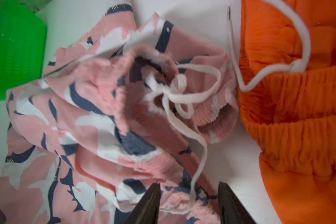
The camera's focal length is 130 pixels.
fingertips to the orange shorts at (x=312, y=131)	Right 8.9 cm, then up 3.8 cm, then forward 1.7 cm.
